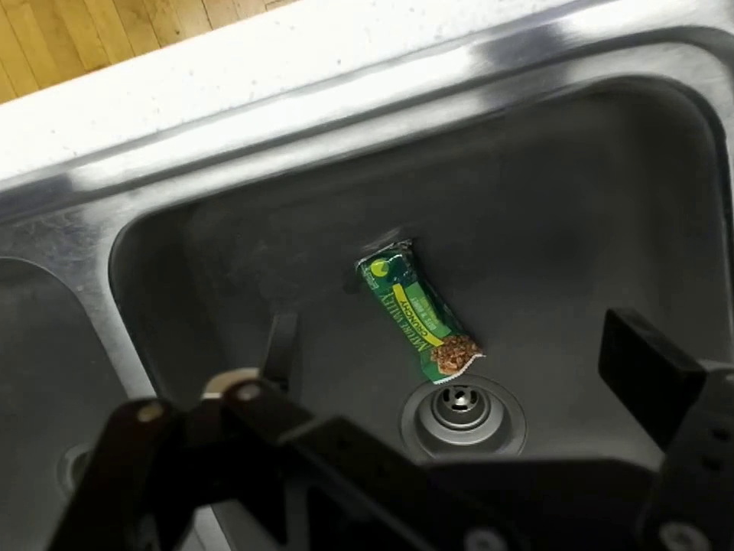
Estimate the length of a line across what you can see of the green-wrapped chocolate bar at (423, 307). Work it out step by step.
Actual span ≈ 3.8 cm
Edge pixels: (398, 325), (438, 298)
Span in pixels = √((438 - 398)² + (325 - 298)²) = 48 px
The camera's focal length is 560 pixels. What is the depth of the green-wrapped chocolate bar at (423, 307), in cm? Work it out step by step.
Depth = focal length · actual span / span in pixels = 560 · 3.8 / 48 = 44.3 cm
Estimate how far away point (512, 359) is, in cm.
47.6
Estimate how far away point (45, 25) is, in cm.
122.3
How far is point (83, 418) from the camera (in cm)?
55.5
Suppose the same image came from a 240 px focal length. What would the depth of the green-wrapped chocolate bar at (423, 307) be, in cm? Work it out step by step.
Depth = focal length · actual span / span in pixels = 240 · 3.8 / 48 = 19.0 cm
